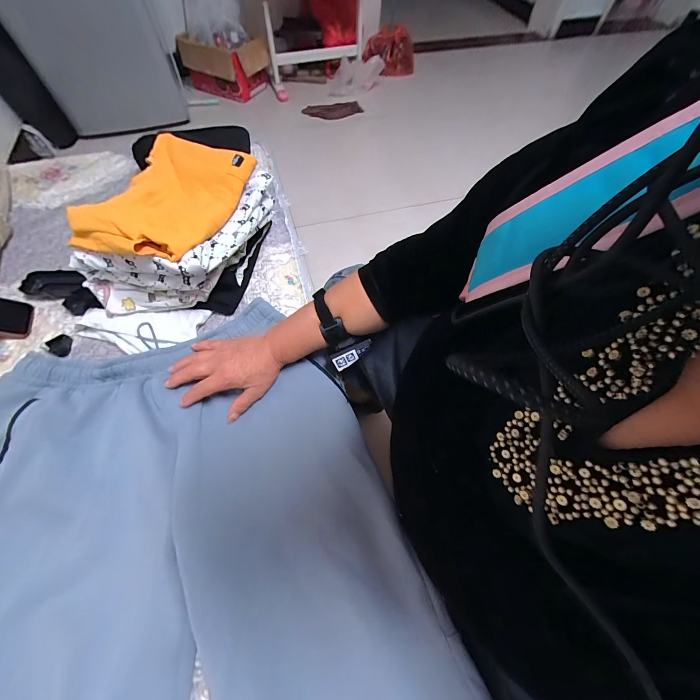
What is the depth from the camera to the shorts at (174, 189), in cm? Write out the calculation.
Opposite edges: (70, 244), (256, 161)
True span parallel to the image plane ≈ 33.1 cm
Apparent span = sqrt((256 - 70)^2 + (244 - 161)^2) = 204 px
Focal length ≈ 300 px
Depth = focal length * true span / apparent span = 300 * 33.1 / 204 = 48.7 cm
